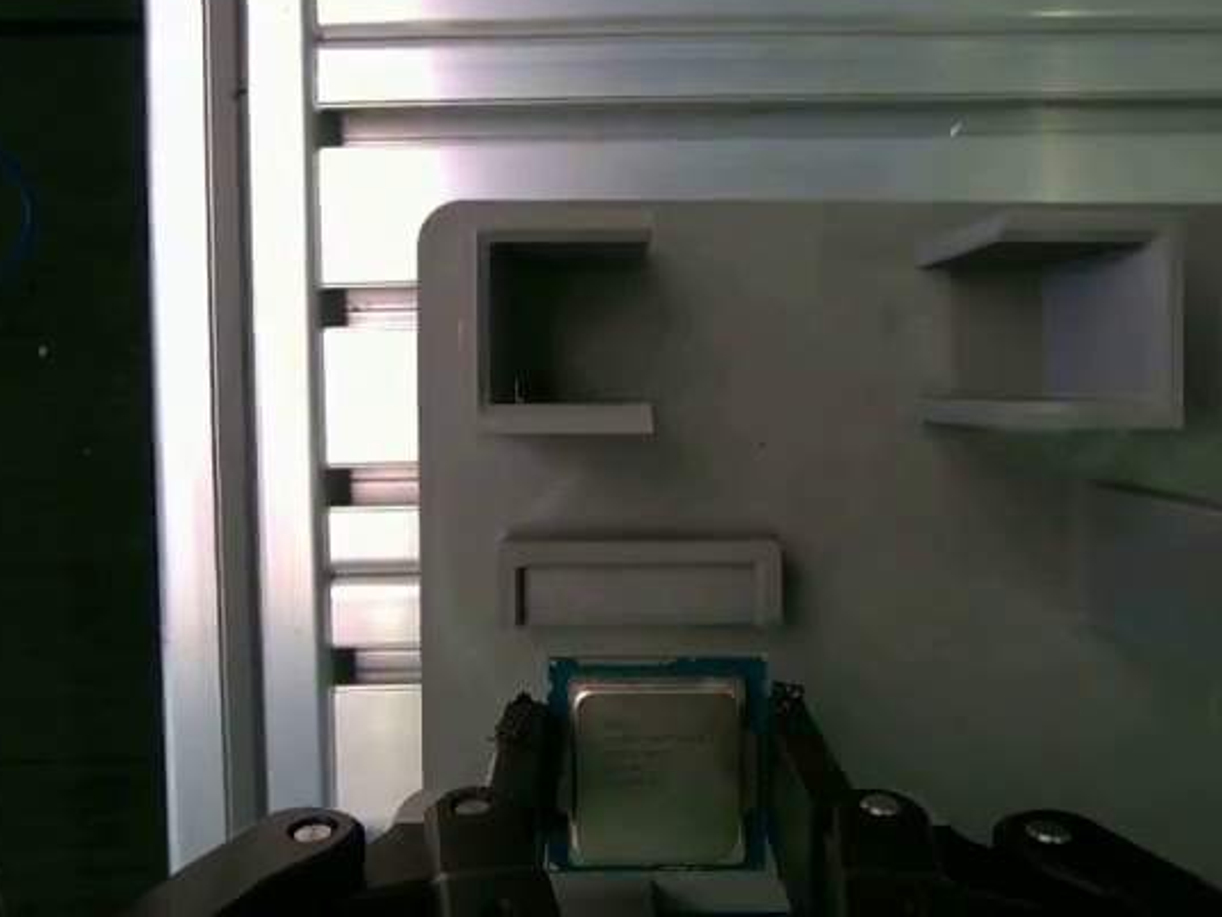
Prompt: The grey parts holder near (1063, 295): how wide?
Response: To grasp the grey parts holder near (1063, 295), the gripper must open about 1.8 in.

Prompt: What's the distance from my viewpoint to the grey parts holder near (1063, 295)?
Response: The range from the camera to the grey parts holder near (1063, 295) is 7.3 in.

